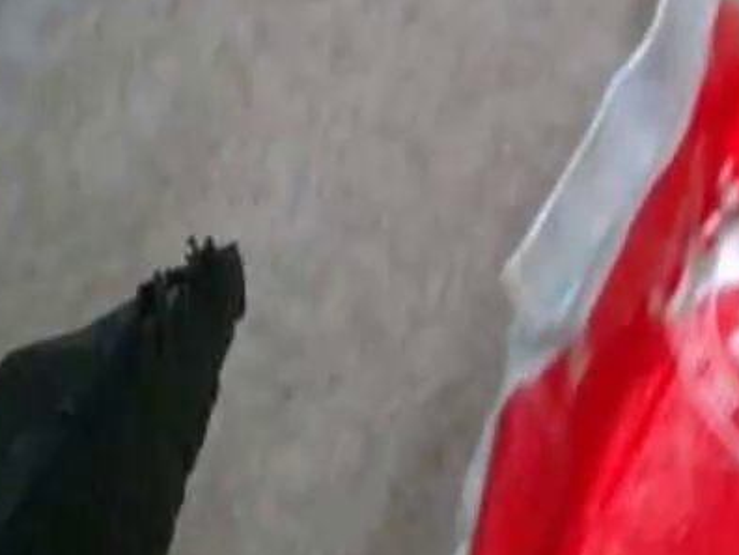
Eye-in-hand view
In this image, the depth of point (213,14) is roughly 26.5 centimeters.
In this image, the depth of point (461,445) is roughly 18.6 centimeters.
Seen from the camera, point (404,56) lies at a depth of 24.9 centimeters.
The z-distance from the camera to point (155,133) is 24.2 centimeters.
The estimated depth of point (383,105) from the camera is 24.0 centimeters.
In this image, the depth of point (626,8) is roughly 25.2 centimeters.
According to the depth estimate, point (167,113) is 24.6 centimeters from the camera.
